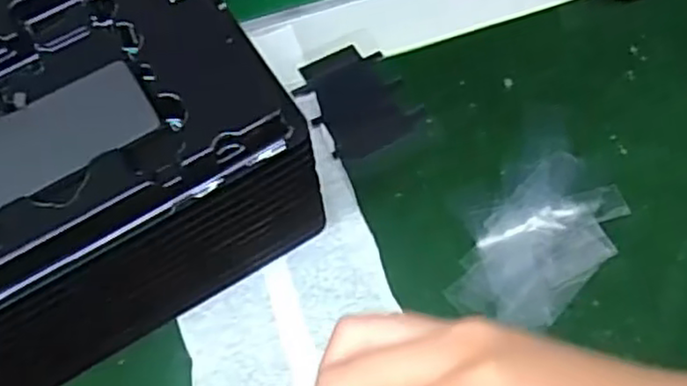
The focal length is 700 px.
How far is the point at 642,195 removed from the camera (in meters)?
0.311

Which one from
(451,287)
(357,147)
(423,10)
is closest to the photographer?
(451,287)

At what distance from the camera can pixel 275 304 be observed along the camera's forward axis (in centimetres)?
29.9

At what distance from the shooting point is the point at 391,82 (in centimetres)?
35.0

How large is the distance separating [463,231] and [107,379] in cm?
16.1

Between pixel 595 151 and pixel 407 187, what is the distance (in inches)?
3.54

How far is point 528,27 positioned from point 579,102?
0.050 metres

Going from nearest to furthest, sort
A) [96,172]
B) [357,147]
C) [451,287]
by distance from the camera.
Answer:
[96,172] → [451,287] → [357,147]

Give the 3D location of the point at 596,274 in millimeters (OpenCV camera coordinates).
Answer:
(108, 35, 296)

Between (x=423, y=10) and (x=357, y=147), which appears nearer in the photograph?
(x=357, y=147)

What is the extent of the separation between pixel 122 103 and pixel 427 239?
14.0 cm

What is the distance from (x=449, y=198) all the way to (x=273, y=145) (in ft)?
0.345

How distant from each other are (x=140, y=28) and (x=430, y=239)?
14.9 cm

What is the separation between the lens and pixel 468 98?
342mm

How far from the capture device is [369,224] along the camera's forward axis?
31.3cm

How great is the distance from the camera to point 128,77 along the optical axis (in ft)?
0.837

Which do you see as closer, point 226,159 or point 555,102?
point 226,159

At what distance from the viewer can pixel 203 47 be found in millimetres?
252

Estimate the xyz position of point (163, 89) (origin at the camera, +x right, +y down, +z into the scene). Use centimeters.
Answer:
(-6.3, -3.6, 24.6)

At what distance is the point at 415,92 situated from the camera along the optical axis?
0.346 meters

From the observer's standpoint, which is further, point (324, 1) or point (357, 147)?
point (324, 1)

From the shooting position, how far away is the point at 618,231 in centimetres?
30.4

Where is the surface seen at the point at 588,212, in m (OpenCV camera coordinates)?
(0.109, 0.009, 0.308)
